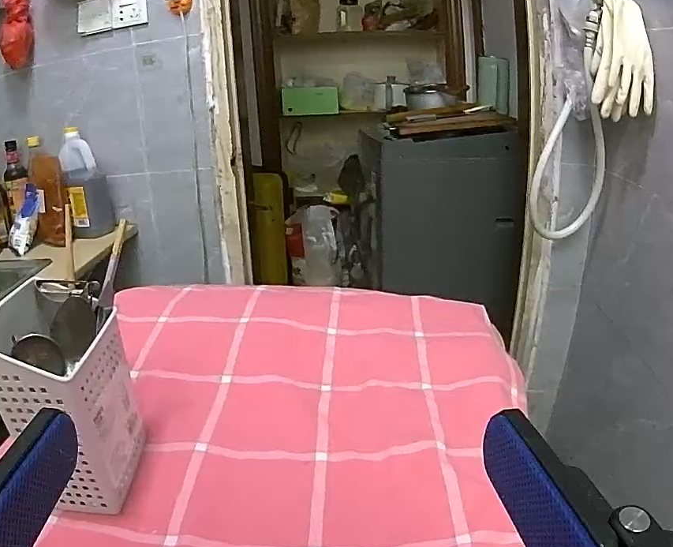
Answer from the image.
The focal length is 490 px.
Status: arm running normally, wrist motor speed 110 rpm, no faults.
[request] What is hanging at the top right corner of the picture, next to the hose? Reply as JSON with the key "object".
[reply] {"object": "rubber gloves"}
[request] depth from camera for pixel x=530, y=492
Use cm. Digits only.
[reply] 8.8
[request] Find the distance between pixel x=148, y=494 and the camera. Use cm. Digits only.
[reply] 34.9
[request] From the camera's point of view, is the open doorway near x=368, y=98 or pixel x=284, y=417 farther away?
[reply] open doorway near x=368, y=98
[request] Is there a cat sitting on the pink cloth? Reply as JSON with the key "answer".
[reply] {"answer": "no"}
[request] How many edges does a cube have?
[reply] 12 edges
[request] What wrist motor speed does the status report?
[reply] 110 rpm
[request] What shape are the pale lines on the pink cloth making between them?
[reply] Squares or rectangles
